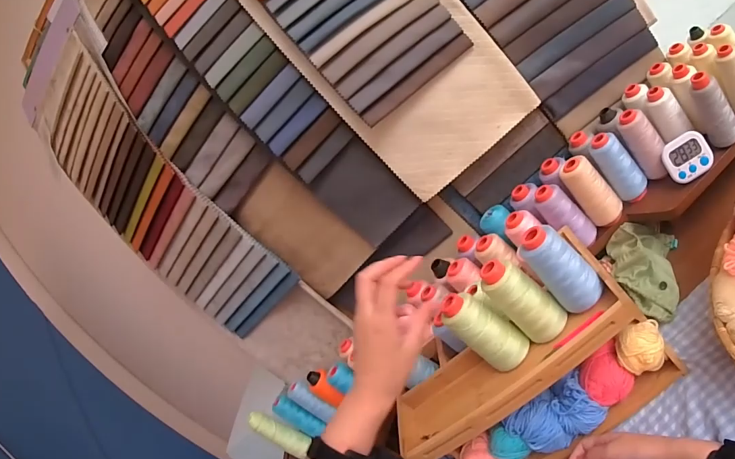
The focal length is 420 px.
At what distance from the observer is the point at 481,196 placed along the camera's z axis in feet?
2.048

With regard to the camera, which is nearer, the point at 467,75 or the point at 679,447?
the point at 679,447

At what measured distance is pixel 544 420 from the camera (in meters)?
0.423

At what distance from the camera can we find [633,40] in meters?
0.477

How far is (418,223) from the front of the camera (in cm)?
64.2

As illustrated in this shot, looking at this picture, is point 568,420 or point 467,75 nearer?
point 568,420

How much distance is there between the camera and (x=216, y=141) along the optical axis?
591 millimetres

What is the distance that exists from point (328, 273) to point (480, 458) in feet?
1.187

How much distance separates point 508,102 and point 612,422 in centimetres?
44.8

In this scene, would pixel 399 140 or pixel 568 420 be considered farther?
pixel 399 140

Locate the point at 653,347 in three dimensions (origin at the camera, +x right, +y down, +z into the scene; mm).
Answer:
(303, 140, 364)

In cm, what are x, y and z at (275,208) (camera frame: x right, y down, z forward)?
(-14.4, -3.0, 63.1)

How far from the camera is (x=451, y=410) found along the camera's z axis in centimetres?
46.6

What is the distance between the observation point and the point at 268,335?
0.737 meters

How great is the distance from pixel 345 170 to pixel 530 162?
0.280 meters

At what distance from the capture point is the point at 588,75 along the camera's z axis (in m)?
0.513

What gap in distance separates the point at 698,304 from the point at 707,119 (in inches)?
9.87

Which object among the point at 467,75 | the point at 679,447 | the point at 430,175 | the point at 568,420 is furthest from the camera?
the point at 430,175

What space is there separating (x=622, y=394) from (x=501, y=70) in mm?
447

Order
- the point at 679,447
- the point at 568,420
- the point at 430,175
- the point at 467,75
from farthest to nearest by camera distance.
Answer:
1. the point at 430,175
2. the point at 467,75
3. the point at 568,420
4. the point at 679,447

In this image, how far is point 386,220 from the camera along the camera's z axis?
0.616m

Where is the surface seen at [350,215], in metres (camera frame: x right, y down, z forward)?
(-0.025, -0.020, 0.615)

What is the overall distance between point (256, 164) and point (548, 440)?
0.538m
